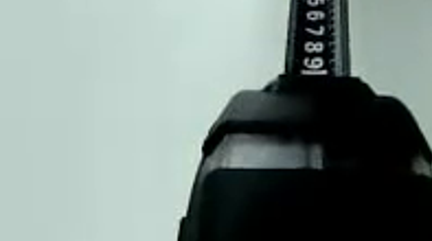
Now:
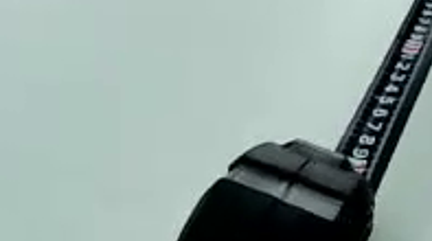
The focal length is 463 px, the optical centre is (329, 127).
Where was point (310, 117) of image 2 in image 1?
[233, 75]
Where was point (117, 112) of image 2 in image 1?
[8, 141]
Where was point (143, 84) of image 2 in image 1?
[28, 98]
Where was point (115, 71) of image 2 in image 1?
out of view
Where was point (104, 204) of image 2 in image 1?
out of view
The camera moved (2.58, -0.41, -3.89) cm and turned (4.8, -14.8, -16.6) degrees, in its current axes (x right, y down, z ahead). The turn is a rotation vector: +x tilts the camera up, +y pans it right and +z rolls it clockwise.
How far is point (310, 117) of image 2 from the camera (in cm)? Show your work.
Same point in image 1: (233, 75)
Lens distortion: small
With the camera's turn undone = (233, 75) rotated by (-4.8, 14.8, 16.6) degrees = (365, 107)
Disparity in x = 365 - 310 = 55 px
Pixels from centre = 365 - 329 = 36 px
Depth = (focal length · move right - pixels from centre · move ahead) / disparity = (463 · 2.58 - 36 · (-3.89)) / 55 = (1194.54 - (-140.04)) / 55 = 1334.58 / 55 = 24.3 cm
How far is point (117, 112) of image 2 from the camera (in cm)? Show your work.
Same point in image 1: (8, 141)
Lens distortion: too large to triangulate
Depth ≈ 23.4 cm
